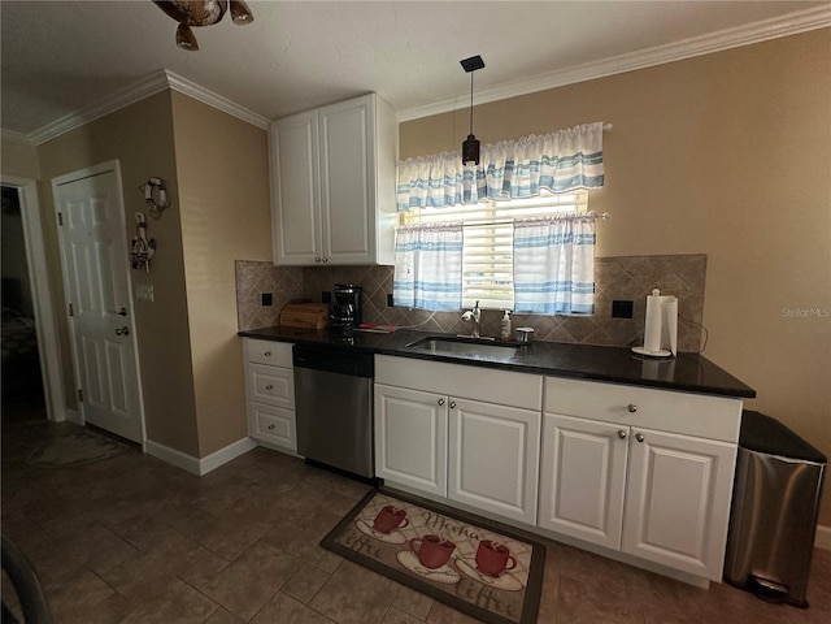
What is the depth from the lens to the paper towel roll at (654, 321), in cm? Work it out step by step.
Edge pixels: (655, 288), (651, 354)
Real size across the view ≈ 32.8 cm
Apparent size = √((655 − 651)² + (354 − 288)²) = 66 px
Focal length ≈ 340 px
Distance = focal length × real size / apparent size = 340 × 32.8 / 66 = 169.0 cm
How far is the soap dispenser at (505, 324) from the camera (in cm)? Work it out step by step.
Edge pixels: (506, 309), (506, 340)
Real size across the view ≈ 19.1 cm
Apparent size = 340 − 309 = 31 px
Distance = focal length × real size / apparent size = 340 × 19.1 / 31 = 209.5 cm
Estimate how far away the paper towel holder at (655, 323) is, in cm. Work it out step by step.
Edge pixels: (670, 295), (652, 357)
Real size across the view ≈ 32.4 cm
Apparent size = √((670 − 652)² + (357 − 295)²) = 65 px
Distance = focal length × real size / apparent size = 340 × 32.4 / 65 = 169.5 cm
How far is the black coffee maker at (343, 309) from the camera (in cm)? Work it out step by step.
Edge pixels: (345, 283), (345, 328)
Real size across the view ≈ 32.1 cm
Apparent size = 328 − 283 = 45 px
Distance = focal length × real size / apparent size = 340 × 32.1 / 45 = 242.5 cm
